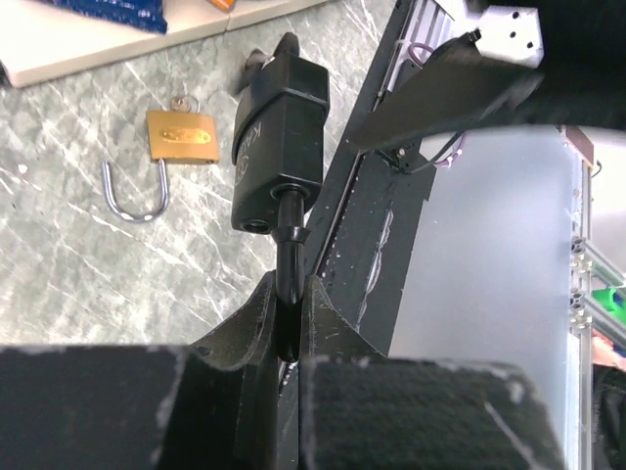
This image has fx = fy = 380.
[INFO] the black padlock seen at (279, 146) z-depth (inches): 5
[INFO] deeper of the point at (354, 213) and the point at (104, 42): point at (354, 213)
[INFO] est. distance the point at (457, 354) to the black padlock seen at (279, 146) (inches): 19
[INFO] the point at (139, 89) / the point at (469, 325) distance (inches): 20
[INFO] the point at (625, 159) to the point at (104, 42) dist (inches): 44
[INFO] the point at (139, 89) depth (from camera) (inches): 15
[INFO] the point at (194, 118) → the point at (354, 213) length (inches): 9
